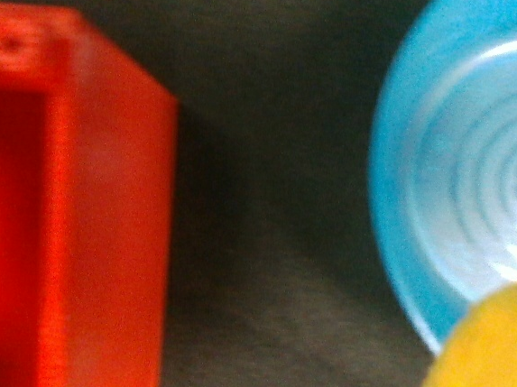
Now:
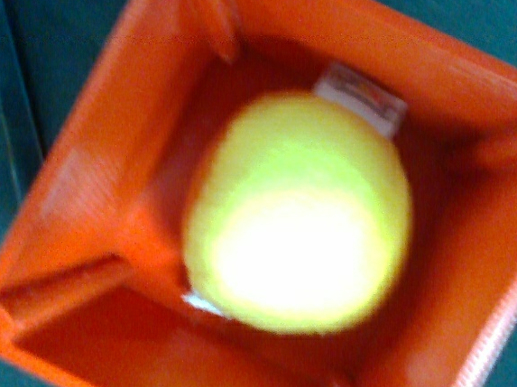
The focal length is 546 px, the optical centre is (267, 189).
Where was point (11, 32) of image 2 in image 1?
out of view
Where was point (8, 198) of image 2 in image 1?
out of view
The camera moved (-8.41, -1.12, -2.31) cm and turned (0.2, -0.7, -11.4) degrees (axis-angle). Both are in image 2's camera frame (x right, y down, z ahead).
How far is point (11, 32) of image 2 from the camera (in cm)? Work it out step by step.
Same point in image 1: out of view, so can't triangulate
Depth by eye ≈ 19.5 cm
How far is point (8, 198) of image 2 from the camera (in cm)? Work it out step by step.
Same point in image 1: out of view, so can't triangulate
Depth by eye ≈ 19.6 cm
